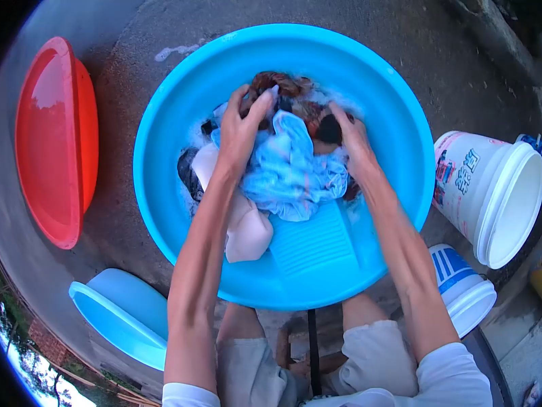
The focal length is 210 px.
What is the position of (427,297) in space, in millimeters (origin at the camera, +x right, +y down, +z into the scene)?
(210, 130, 201)

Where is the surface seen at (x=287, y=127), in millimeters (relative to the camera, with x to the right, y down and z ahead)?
(22, -106, 276)

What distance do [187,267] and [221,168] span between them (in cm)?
13.9

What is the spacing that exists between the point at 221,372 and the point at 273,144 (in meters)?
0.33

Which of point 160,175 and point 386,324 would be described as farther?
point 160,175

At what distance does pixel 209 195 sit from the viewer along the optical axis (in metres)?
0.27

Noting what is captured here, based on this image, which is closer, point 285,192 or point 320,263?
point 285,192

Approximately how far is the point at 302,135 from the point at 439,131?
381 mm

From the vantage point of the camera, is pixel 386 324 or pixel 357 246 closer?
pixel 386 324

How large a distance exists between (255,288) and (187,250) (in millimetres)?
200

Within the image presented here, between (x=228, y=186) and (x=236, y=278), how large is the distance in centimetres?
22.0

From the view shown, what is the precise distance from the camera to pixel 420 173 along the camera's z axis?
262 mm

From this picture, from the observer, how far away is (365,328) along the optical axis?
26.9cm

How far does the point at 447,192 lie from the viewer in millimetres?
322

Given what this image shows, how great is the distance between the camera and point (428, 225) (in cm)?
47.0

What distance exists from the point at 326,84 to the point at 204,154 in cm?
23.6

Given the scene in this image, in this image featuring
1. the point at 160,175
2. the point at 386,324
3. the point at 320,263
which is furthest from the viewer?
the point at 320,263

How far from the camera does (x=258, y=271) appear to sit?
404 millimetres

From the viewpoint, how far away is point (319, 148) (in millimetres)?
301

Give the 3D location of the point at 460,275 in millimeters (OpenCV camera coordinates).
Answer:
(506, 198, 360)

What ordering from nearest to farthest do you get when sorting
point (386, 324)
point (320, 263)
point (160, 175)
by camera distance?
1. point (386, 324)
2. point (160, 175)
3. point (320, 263)

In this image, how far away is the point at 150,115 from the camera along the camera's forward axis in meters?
0.25

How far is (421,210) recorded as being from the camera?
0.28m
